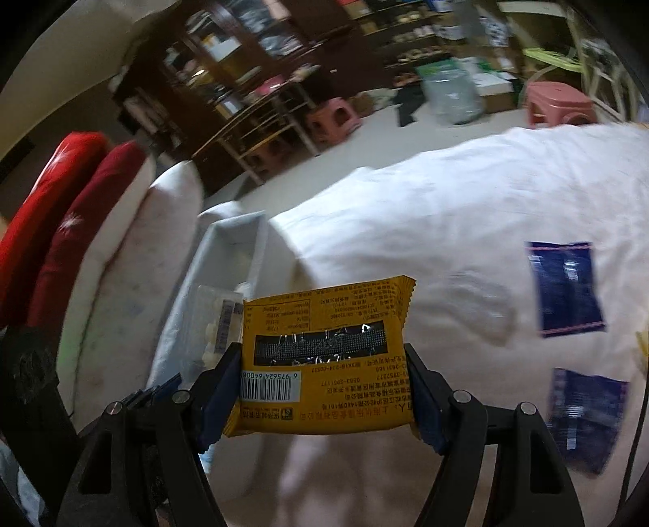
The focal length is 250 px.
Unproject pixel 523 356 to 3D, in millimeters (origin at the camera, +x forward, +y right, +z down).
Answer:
(145, 163, 58)

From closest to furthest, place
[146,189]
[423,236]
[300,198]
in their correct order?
[423,236], [146,189], [300,198]

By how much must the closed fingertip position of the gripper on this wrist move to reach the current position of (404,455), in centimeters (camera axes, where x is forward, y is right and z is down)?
(3.1, 6.6, 10.2)

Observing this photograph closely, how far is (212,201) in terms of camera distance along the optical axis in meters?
2.380

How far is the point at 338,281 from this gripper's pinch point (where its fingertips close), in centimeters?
17.1

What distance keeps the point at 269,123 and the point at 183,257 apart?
5.543 feet

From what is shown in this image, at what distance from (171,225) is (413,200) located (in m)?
0.364

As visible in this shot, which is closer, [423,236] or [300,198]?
[423,236]

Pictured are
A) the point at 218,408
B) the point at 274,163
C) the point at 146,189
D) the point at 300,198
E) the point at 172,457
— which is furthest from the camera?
the point at 274,163

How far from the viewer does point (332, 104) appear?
4.185 ft

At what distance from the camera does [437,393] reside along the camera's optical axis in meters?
0.074

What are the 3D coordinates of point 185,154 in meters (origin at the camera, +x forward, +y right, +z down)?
(2.066, -1.394, -1.338)

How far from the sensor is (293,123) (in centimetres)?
126.6

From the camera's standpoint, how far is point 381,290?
0.352 feet

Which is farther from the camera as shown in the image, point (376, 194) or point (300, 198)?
point (300, 198)

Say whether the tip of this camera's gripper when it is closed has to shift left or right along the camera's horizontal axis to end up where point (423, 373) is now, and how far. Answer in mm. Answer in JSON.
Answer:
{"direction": "right", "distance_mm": 38}

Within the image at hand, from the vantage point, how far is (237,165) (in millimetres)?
2189

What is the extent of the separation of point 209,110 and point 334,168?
147.8 centimetres

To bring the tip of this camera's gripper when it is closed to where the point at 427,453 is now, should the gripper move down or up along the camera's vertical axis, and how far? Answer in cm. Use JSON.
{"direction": "down", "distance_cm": 9.7}

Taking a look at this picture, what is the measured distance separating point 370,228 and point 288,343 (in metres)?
0.241

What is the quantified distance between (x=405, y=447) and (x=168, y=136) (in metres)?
2.898

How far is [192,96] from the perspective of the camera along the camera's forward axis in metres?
1.540

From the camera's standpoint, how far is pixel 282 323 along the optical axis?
11.0cm

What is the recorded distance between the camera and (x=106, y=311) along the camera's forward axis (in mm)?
252

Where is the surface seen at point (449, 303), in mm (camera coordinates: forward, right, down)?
(208, 118, 17)

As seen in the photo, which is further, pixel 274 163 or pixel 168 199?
pixel 274 163

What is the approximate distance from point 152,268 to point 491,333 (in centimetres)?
41.8
